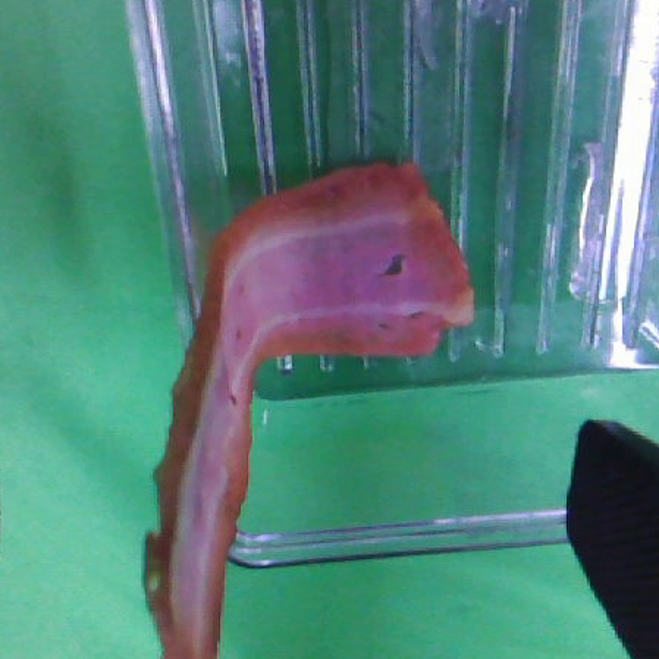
How far left/right, up/down and in/out from the fingertips is the bacon strip located at column 345, row 263, in cm? Tell me briefly. The move is 1.6 cm right, 1.7 cm up and 6.0 cm forward.
